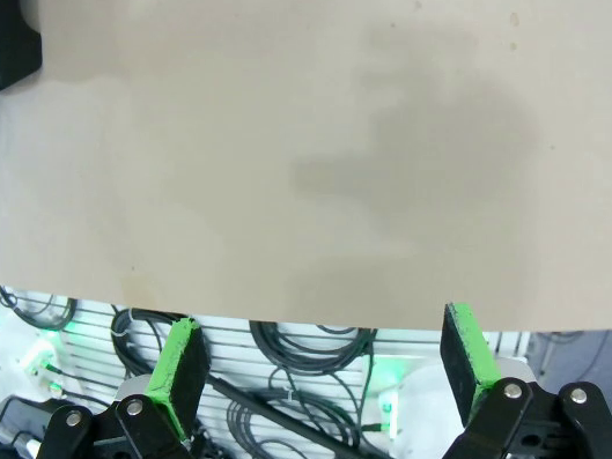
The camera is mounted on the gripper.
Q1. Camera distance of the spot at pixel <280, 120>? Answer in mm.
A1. Approximately 343 millimeters.

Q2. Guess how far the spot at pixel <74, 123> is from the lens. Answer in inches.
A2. It's 15.1 inches away.

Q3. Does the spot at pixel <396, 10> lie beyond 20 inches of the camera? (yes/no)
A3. No

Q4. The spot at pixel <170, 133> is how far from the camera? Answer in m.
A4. The camera is 0.367 meters from the spot at pixel <170, 133>.

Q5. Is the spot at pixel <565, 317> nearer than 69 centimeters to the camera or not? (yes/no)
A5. Yes

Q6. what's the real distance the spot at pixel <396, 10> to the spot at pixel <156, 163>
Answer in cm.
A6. That's roughly 25.5 centimeters.

